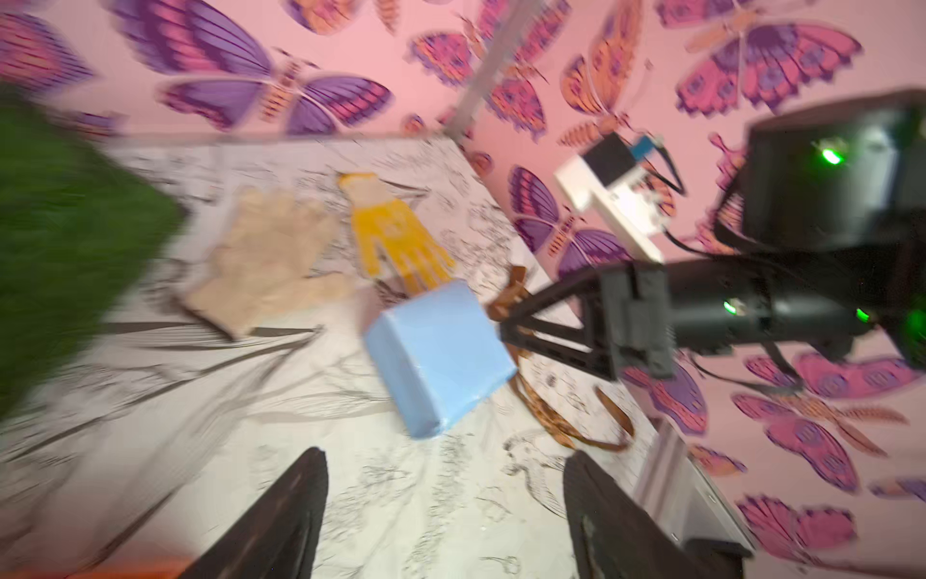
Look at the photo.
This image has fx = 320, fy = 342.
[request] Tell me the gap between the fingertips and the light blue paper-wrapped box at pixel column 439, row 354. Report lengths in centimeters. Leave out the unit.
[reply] 26.0
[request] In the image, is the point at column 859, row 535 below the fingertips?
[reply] yes
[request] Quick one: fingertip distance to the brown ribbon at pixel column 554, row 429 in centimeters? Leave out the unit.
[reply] 44.7
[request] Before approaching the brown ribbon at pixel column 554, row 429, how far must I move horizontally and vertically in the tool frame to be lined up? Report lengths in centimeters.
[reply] right 15.9, down 31.2
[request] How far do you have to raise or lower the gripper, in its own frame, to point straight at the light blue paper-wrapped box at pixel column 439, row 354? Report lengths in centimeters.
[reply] down 13.6
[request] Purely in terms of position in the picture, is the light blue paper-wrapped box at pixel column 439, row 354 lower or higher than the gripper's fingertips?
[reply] higher
